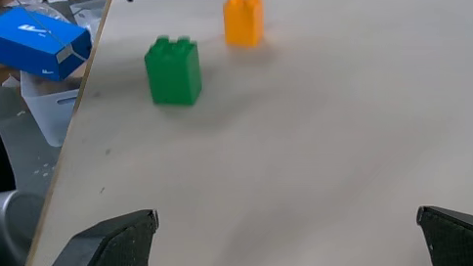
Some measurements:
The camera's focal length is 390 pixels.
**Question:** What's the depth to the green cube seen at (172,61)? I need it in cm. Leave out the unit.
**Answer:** 26.7

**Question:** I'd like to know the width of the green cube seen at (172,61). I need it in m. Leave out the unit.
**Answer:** 0.038

